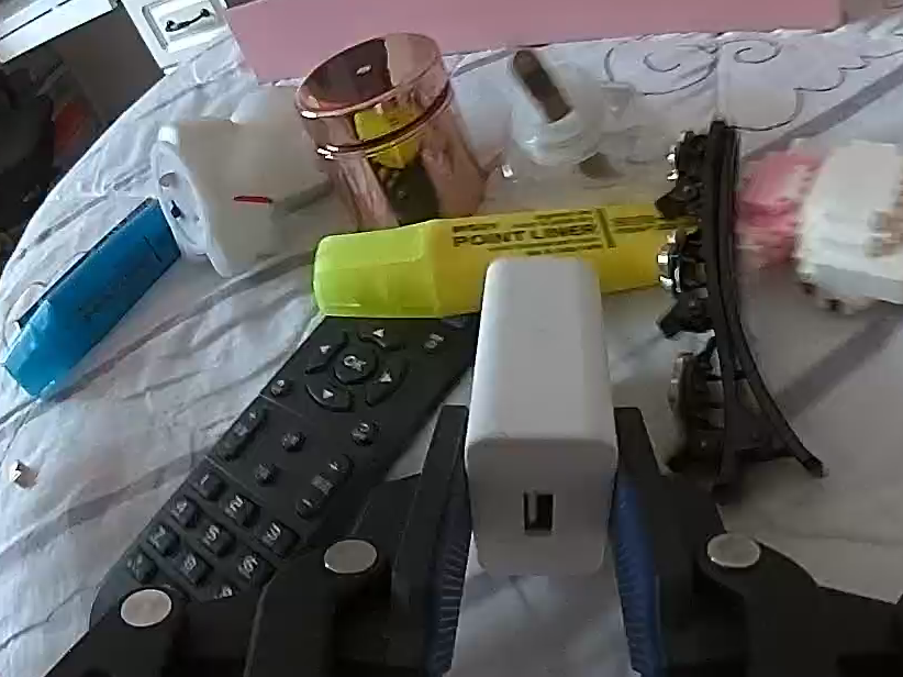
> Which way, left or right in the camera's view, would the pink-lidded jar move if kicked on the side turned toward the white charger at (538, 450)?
left
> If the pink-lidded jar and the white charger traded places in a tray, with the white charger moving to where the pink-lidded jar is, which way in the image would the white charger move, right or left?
left
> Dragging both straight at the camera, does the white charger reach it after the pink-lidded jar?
no
